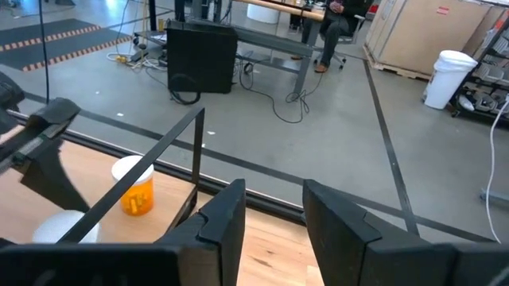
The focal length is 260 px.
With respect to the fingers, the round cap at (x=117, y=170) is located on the left.
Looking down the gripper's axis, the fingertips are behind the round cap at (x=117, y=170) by 6.7 in.
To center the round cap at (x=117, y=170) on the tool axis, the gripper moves 6.6 in to the left and 3.1 in down.
